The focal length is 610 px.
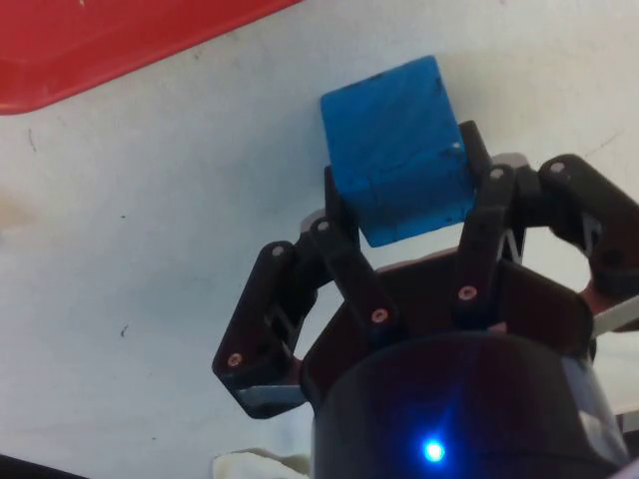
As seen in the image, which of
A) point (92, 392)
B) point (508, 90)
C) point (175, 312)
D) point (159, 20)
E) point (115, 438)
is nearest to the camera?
point (159, 20)

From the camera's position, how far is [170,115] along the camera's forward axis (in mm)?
249

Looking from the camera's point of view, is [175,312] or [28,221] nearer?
[28,221]

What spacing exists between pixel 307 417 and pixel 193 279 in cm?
26.4

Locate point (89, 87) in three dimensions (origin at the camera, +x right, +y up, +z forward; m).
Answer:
(-0.080, 0.056, 0.212)

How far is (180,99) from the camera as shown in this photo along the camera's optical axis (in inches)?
9.58

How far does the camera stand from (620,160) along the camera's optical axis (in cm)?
30.9

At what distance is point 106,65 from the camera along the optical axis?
20.8cm

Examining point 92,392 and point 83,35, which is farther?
point 92,392

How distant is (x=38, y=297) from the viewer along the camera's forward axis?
0.350 meters

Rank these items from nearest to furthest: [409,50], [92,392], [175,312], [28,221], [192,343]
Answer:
[409,50]
[28,221]
[175,312]
[192,343]
[92,392]

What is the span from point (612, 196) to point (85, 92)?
189mm

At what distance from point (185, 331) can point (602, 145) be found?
10.68 inches

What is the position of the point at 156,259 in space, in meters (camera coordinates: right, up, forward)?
(-0.090, -0.005, 0.332)

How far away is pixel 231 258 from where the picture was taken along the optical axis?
13.37 inches

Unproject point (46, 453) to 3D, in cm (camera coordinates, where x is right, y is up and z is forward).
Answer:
(-25.3, -18.7, 56.4)

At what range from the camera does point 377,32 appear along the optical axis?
0.229m

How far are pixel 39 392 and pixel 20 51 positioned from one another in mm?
318

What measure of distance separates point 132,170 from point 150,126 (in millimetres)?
29

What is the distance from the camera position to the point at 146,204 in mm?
293

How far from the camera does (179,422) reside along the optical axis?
21.26 inches

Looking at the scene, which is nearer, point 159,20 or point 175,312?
point 159,20

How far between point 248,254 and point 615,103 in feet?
0.645
